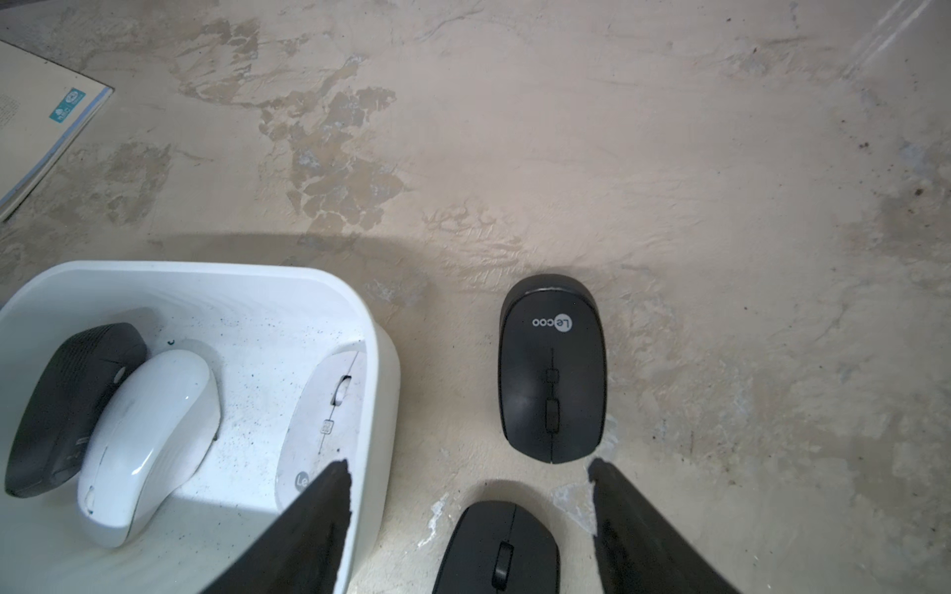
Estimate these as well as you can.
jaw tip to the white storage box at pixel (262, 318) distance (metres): 0.215
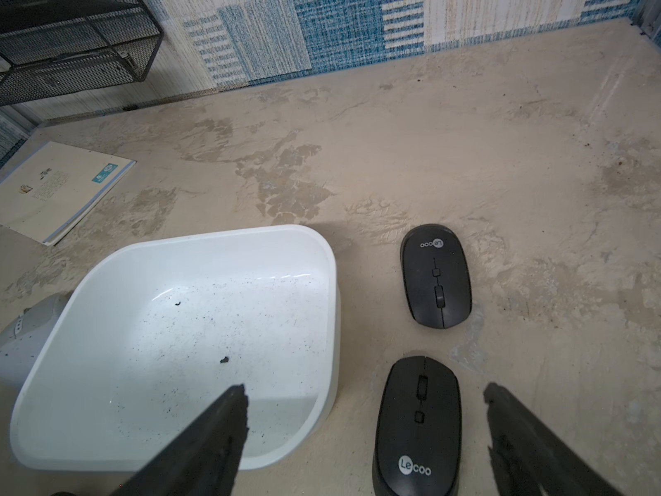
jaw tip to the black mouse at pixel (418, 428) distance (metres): 0.125
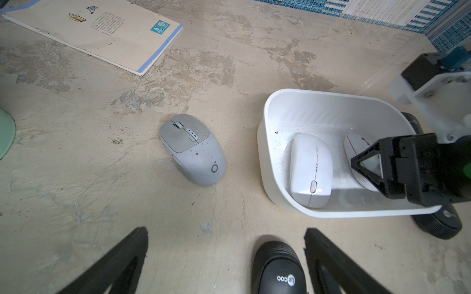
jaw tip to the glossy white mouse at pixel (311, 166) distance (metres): 0.178
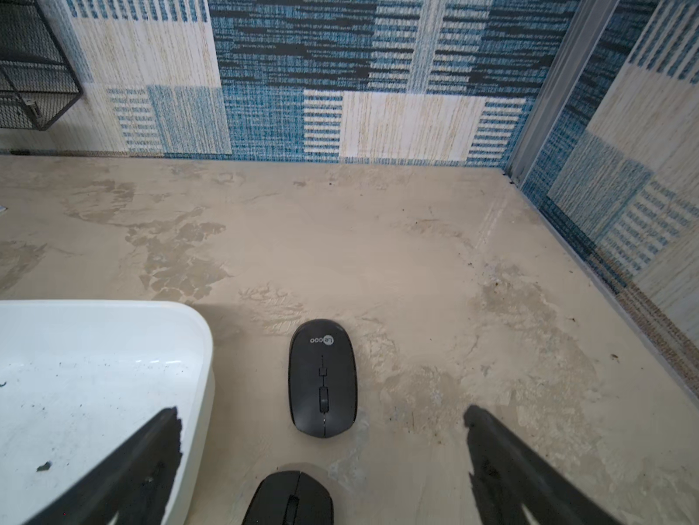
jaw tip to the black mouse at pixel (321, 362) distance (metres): 0.161
